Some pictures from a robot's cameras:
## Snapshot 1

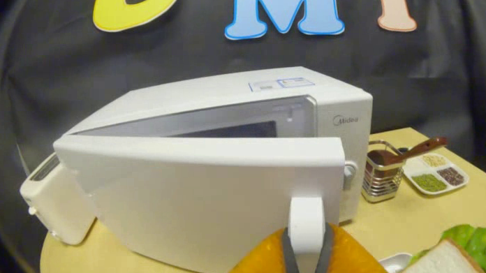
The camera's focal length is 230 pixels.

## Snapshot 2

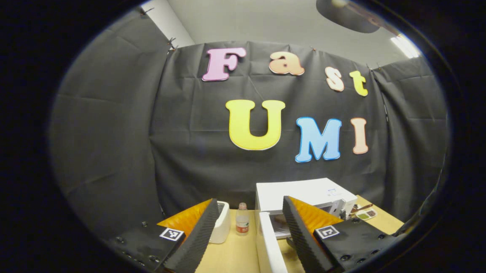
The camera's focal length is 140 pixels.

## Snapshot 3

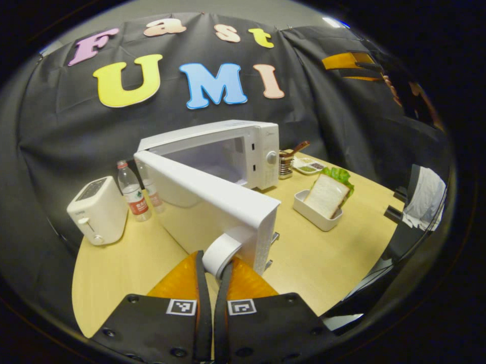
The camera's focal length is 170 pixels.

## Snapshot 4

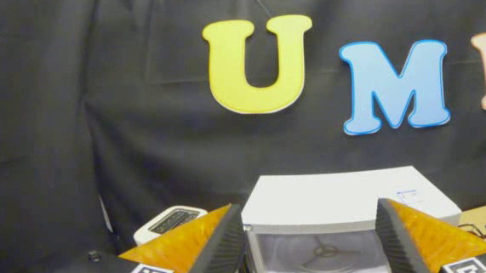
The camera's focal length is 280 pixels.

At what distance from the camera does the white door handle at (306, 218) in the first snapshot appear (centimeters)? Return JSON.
{"value_cm": 12.1}

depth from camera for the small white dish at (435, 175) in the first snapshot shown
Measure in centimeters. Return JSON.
{"value_cm": 37.1}

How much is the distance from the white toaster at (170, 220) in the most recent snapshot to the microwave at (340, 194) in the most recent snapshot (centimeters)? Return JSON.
{"value_cm": 44.1}

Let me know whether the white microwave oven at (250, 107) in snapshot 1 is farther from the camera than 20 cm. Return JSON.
{"value": true}

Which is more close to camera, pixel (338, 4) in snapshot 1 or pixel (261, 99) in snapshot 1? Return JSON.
{"value": "pixel (261, 99) in snapshot 1"}

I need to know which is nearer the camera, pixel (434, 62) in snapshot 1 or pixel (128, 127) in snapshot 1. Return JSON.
{"value": "pixel (128, 127) in snapshot 1"}

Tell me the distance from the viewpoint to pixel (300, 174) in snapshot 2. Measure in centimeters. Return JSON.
{"value_cm": 76.0}

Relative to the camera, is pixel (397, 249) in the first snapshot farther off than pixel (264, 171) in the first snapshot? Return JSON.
{"value": true}

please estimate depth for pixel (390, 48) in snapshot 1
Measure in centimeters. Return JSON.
{"value_cm": 55.1}

